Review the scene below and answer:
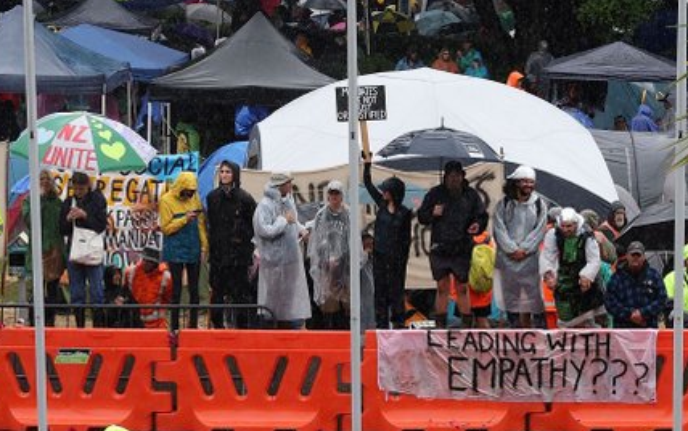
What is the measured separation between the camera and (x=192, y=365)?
19.7m

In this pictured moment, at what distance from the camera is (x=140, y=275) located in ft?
70.9

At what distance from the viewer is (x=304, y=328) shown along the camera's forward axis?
21.7 m

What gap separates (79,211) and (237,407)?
3.88 meters

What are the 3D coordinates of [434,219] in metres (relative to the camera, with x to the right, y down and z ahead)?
(0.95, 0.04, 21.45)

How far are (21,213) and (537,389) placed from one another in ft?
28.0

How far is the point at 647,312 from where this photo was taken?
1989 cm

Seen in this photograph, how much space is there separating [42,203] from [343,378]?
5517 millimetres

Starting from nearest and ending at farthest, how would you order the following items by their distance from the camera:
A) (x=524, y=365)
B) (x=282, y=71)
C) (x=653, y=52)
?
1. (x=524, y=365)
2. (x=282, y=71)
3. (x=653, y=52)

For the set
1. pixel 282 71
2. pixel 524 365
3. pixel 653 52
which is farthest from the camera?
pixel 653 52

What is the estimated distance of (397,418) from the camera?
19.6 m

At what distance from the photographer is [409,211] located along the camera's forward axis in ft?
70.8

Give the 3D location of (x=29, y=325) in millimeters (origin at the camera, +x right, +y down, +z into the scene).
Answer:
(-3270, 1145, 21228)

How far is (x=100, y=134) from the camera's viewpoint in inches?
1062

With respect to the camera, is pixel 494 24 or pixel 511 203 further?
pixel 494 24

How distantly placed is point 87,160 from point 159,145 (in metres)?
8.50

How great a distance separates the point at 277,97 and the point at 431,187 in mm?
6788

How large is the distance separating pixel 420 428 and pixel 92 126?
910 cm

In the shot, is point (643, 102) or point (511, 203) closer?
point (511, 203)

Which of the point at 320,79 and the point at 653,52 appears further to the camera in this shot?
the point at 653,52

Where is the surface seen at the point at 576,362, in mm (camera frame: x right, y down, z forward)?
(2199, 1393, 19410)

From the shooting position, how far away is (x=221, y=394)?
19.7m

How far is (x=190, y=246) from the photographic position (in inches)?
877
